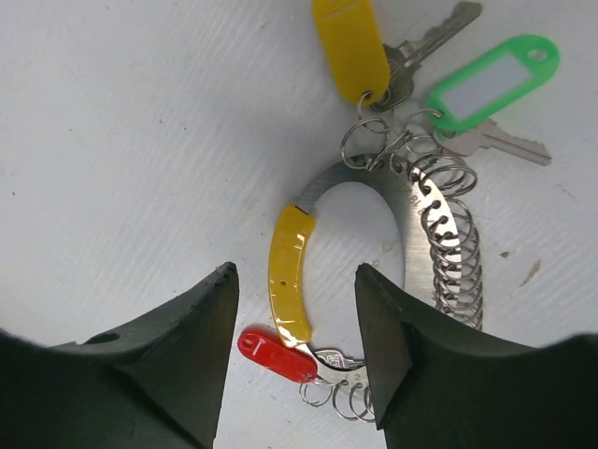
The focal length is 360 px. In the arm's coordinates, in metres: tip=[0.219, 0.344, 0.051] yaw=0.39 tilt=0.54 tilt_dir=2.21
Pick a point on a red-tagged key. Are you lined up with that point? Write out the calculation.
Red-tagged key: pixel (276, 354)
Spot straight below the gripper: (306, 241)
Offset right in the image ≈ -0.017 m
Offset up in the image ≈ -0.070 m
Image right, in the arm's axes = (cos(yaw), sin(yaw)) = (cos(0.39), sin(0.39)) = (0.925, 0.380)
Image up, in the arm's axes = (-sin(yaw), cos(yaw)) = (-0.380, 0.925)
Move = offset right × image right + offset up × image up = -0.017 × (0.925, 0.380) + (-0.070) × (-0.380, 0.925) = (0.011, -0.071) m
Goal = tip + move = (0.219, 0.344) + (0.011, -0.071) = (0.230, 0.273) m
Distance to move = √(0.011² + (-0.071)²) = 0.072 m
Lined up (within 0.02 m)? 0.072 ≥ 0.02, so no
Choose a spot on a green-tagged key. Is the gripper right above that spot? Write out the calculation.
Green-tagged key: pixel (491, 79)
Spot straight below the gripper: (306, 241)
Offset right in the image ≈ 0.071 m
Offset up in the image ≈ 0.073 m
Image right, in the arm's axes = (cos(yaw), sin(yaw)) = (cos(0.39), sin(0.39)) = (0.925, 0.380)
Image up, in the arm's axes = (-sin(yaw), cos(yaw)) = (-0.380, 0.925)
Move = offset right × image right + offset up × image up = 0.071 × (0.925, 0.380) + 0.073 × (-0.380, 0.925) = (0.038, 0.095) m
Goal = tip + move = (0.219, 0.344) + (0.038, 0.095) = (0.257, 0.439) m
Distance to move = √(0.038² + 0.095²) = 0.102 m
Lined up (within 0.02 m)? 0.102 ≥ 0.02, so no
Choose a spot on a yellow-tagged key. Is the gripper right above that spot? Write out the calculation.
Yellow-tagged key: pixel (350, 47)
Spot straight below the gripper: (306, 241)
Offset right in the image ≈ 0.017 m
Offset up in the image ≈ 0.085 m
Image right, in the arm's axes = (cos(yaw), sin(yaw)) = (cos(0.39), sin(0.39)) = (0.925, 0.380)
Image up, in the arm's axes = (-sin(yaw), cos(yaw)) = (-0.380, 0.925)
Move = offset right × image right + offset up × image up = 0.017 × (0.925, 0.380) + 0.085 × (-0.380, 0.925) = (-0.017, 0.085) m
Goal = tip + move = (0.219, 0.344) + (-0.017, 0.085) = (0.202, 0.429) m
Distance to move = √((-0.017)² + 0.085²) = 0.087 m
Lined up (within 0.02 m)? 0.087 ≥ 0.02, so no
